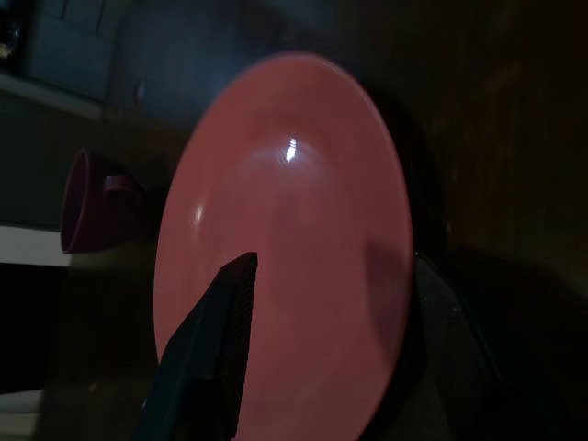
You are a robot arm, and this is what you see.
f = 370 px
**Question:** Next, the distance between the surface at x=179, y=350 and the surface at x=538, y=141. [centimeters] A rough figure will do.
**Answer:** 12cm

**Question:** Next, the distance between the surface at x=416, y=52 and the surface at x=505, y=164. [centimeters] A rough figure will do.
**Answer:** 7cm

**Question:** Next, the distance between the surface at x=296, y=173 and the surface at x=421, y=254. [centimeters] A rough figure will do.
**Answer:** 11cm

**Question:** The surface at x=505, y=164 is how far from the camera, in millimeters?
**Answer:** 122mm

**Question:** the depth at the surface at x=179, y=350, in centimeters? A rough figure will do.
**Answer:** 7cm

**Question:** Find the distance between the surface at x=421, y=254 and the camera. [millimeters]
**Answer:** 102mm

